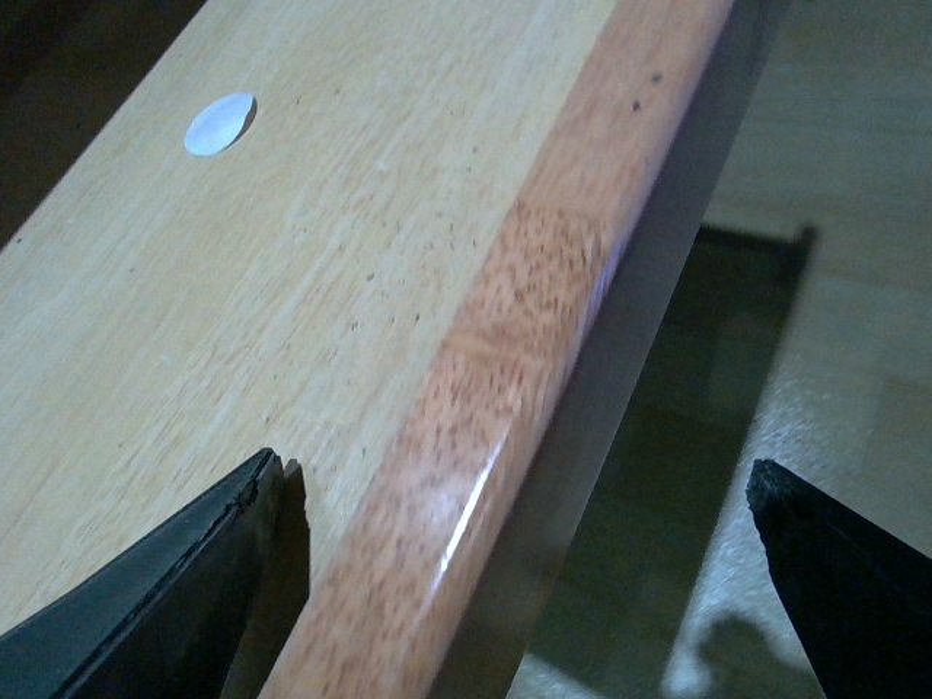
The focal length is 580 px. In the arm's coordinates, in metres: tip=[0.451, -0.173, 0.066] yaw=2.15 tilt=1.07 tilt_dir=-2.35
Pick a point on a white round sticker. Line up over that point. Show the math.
White round sticker: at (220, 124)
Where the gripper would land: (516, 480)
Gap right in the image ≈ -0.078 m
Gap up in the image ≈ 0.105 m
Image right, in the arm's axes = (cos(yaw), sin(yaw)) = (cos(2.15), sin(2.15)) = (-0.547, 0.837)
Image up, in the arm's axes = (-sin(yaw), cos(yaw)) = (-0.837, -0.547)
Move = gap right * image right + gap up * image up = -0.078 * (-0.547, 0.837) + 0.105 * (-0.837, -0.547) = (-0.045, -0.123) m
Target = tip + move = (0.451, -0.173) + (-0.045, -0.123) = (0.406, -0.296) m
Length of the move = sqrt((-0.045)^2 + (-0.123)^2) = 0.131 m
Lined up before the move (within 0.02 m)? 0.131 >= 0.02, so no
